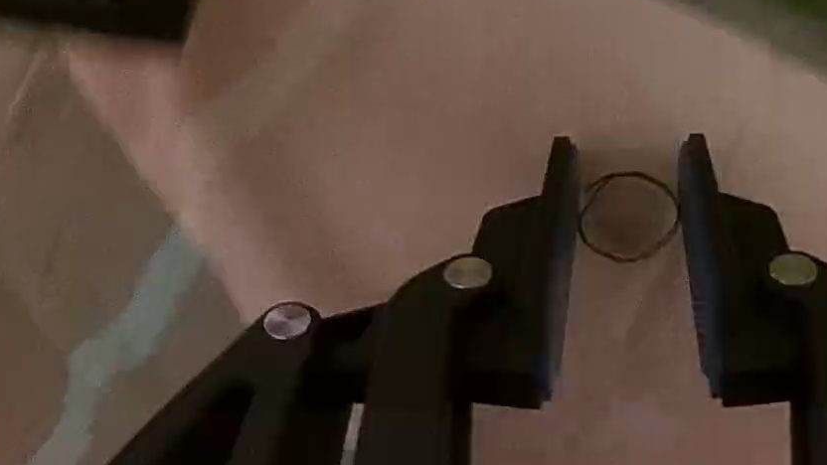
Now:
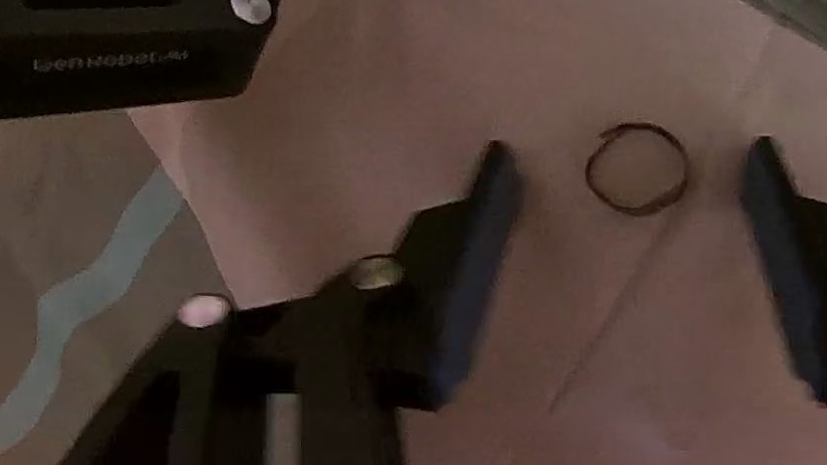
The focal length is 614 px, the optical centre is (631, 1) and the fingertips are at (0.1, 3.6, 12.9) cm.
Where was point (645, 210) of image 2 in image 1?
[641, 254]
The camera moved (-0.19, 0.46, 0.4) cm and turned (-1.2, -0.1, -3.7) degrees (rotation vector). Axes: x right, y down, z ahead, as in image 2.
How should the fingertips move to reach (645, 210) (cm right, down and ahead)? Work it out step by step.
In image 1: (641, 254)
Lens distortion: too large to triangulate
Estimated depth ≈ 12.0 cm
Right of the camera ≈ 0.3 cm
Down from the camera ≈ 4.3 cm
Offset = (right, down, depth) - fingertips = (0.3, 4.3, 12.0) - (0.1, 3.6, 12.9) = (0.2, 0.7, -0.9) cm
Between the fingers? yes
